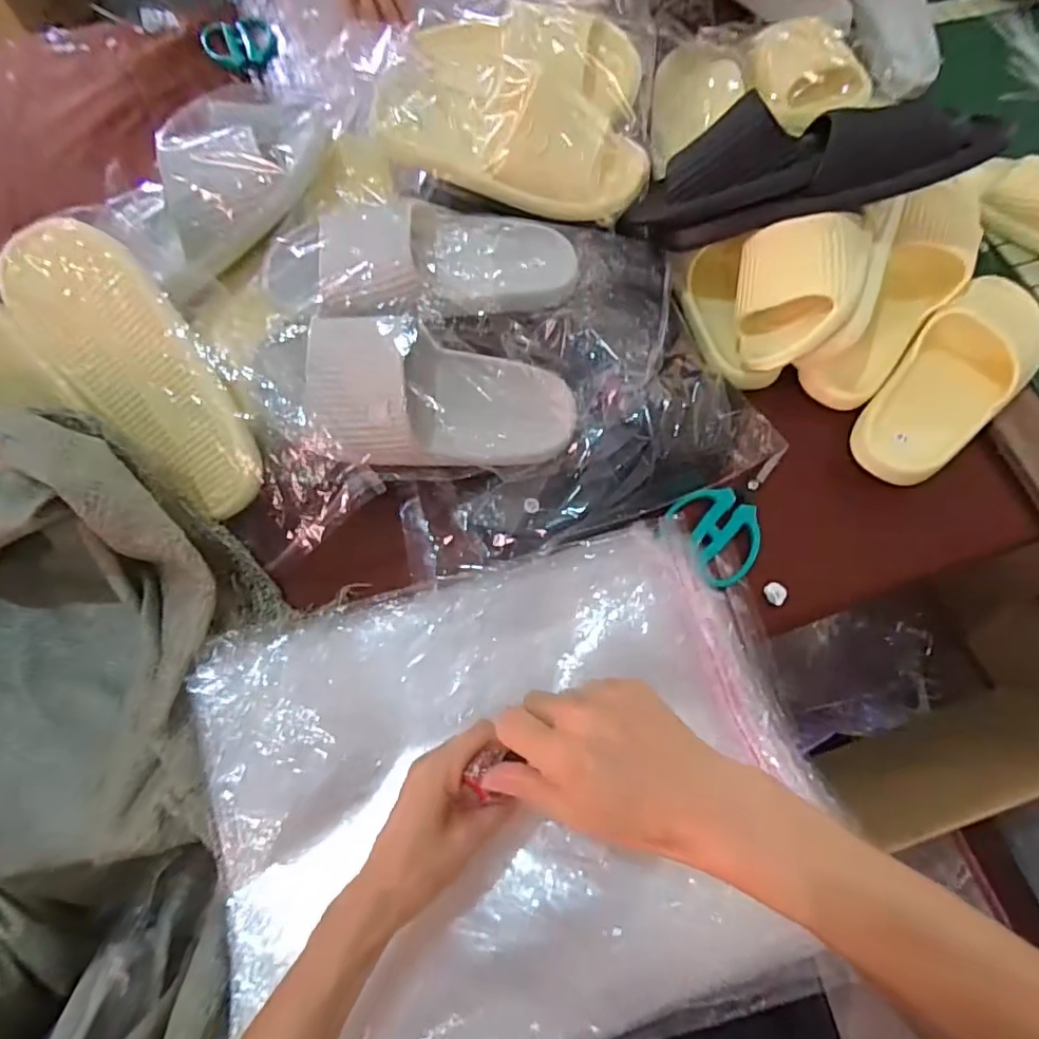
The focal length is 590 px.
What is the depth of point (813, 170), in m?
0.478
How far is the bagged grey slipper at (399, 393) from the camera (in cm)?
48.7
